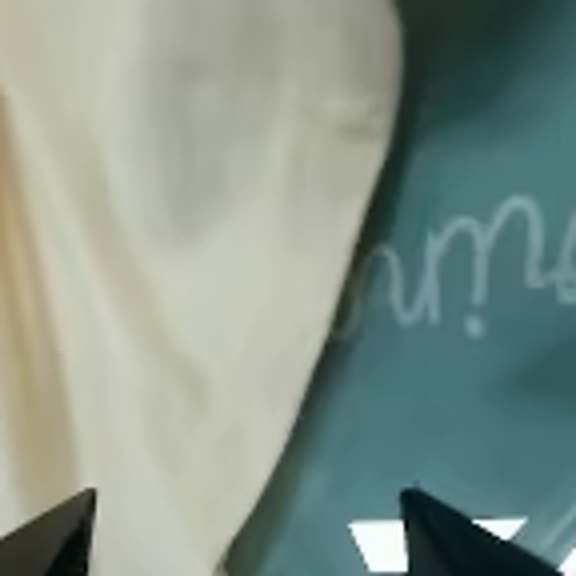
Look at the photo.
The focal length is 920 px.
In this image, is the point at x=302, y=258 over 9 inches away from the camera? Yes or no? no
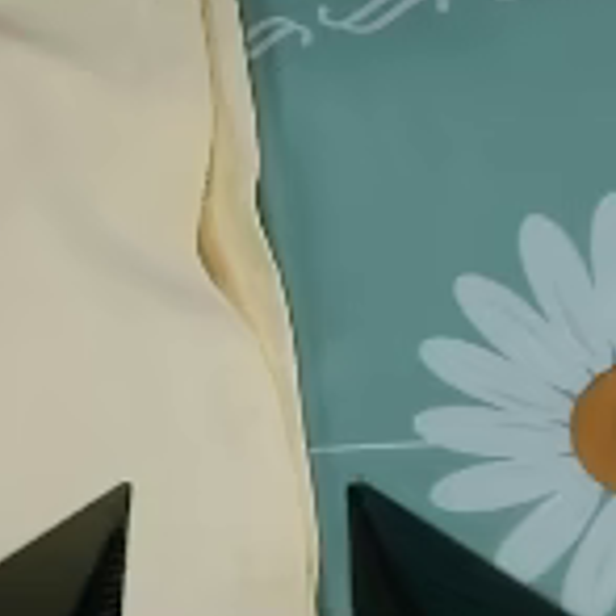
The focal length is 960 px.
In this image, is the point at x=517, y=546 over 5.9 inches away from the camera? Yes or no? yes
